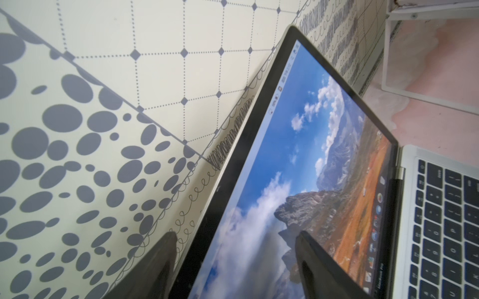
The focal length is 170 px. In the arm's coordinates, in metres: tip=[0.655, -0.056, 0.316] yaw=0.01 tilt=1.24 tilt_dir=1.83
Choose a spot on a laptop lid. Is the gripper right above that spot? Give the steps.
Laptop lid: at (308, 176)
Going straight down, the gripper lands at: (262, 249)
Error right in the picture ~ 0.037 m
Error up in the picture ~ 0.050 m
Picture right, in the arm's axes = (cos(yaw), sin(yaw)) = (cos(0.01), sin(0.01)) = (1.000, 0.010)
Picture up, in the arm's axes = (-sin(yaw), cos(yaw)) = (-0.010, 1.000)
Move = error right * picture right + error up * picture up = 0.037 * (1.000, 0.010) + 0.050 * (-0.010, 1.000) = (0.036, 0.050) m
Target = tip + move = (0.655, -0.056) + (0.036, 0.050) = (0.691, -0.006) m
Length of the move = sqrt(0.036**2 + 0.050**2) = 0.062 m
Lined up (within 0.02 m)? 0.062 >= 0.02, so no
